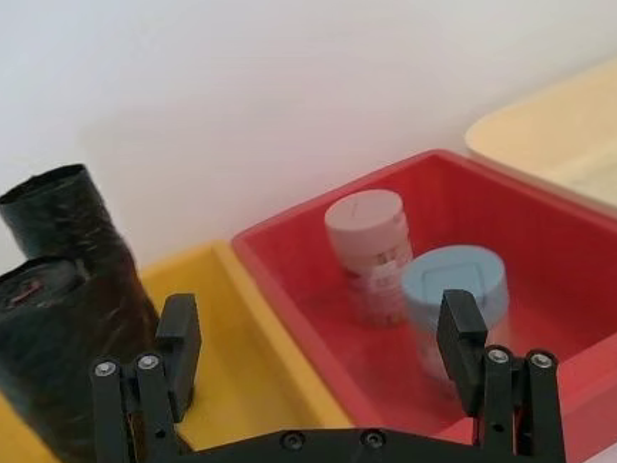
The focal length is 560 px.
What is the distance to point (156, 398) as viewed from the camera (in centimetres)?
14.0

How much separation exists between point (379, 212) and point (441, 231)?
13.9 centimetres

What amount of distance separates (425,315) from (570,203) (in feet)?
0.500

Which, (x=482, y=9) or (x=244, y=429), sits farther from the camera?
(x=482, y=9)

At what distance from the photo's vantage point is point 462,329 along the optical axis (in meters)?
0.160

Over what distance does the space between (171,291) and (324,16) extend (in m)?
0.241

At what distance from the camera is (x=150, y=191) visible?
0.424 m

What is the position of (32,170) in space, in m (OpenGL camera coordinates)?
(-0.193, 0.042, -0.389)

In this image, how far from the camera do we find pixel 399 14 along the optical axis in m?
0.463

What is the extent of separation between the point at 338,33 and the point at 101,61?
0.180 metres

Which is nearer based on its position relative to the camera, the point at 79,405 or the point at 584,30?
the point at 79,405

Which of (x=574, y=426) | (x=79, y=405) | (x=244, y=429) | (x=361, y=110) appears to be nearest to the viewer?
(x=79, y=405)

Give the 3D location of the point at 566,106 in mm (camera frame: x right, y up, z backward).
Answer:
(248, 120, -547)

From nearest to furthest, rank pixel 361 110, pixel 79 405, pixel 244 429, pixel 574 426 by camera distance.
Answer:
pixel 79 405, pixel 574 426, pixel 244 429, pixel 361 110

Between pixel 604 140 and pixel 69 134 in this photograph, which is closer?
pixel 69 134

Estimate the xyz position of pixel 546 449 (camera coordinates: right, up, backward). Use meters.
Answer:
(0.056, -0.051, -0.129)

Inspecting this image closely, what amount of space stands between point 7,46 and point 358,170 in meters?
0.276

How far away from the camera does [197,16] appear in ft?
1.313

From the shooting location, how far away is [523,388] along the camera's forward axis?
0.476 feet

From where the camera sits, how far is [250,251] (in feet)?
1.329

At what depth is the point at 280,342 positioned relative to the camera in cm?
29.6

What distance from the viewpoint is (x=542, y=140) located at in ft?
1.743

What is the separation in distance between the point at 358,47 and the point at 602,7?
26.1 cm
